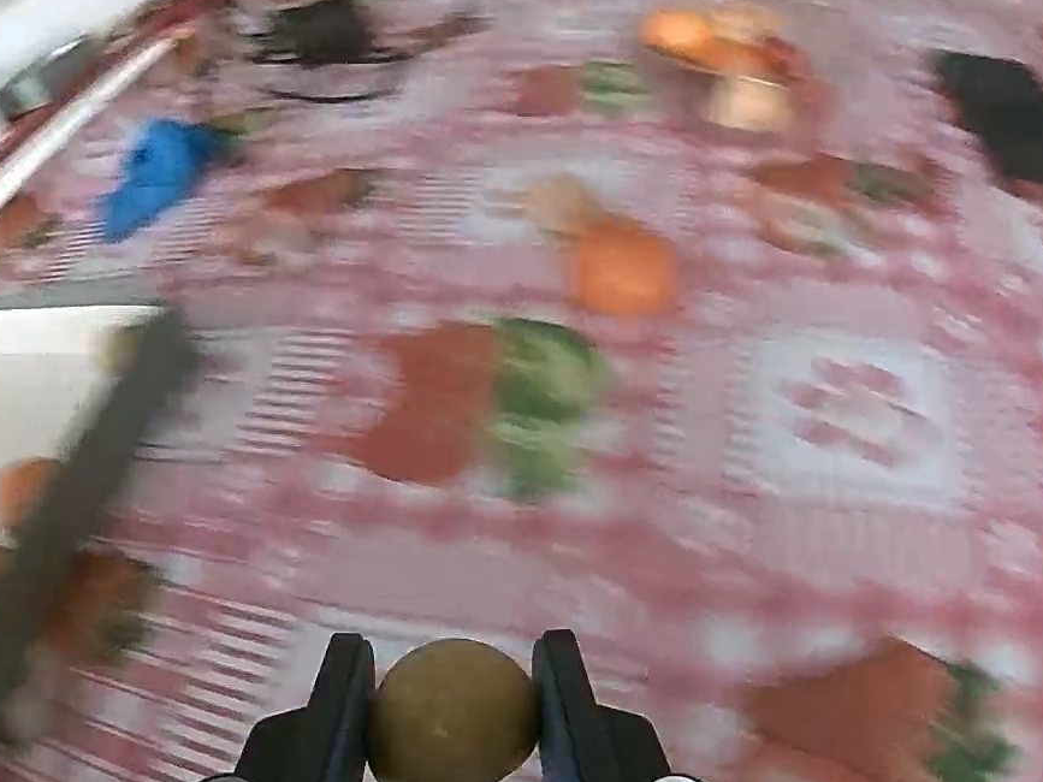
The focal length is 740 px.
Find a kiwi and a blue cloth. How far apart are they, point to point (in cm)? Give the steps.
Kiwi: pixel (455, 718), depth ≈ 9.9 cm
Blue cloth: pixel (167, 159), depth ≈ 41.9 cm
Offset across the image ≈ 29.1 cm
Depth offset = 41.9 - 9.9 = 32.0 cm
Total distance = sqrt(offset across the image^2 + depth offset^2) = sqrt(29.1^2 + 32.0^2) = 43.3 cm
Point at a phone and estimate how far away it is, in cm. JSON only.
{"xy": [1036, 153], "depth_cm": 25.8}
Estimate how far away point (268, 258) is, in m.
0.344
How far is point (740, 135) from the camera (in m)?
0.321
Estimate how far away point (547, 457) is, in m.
0.230
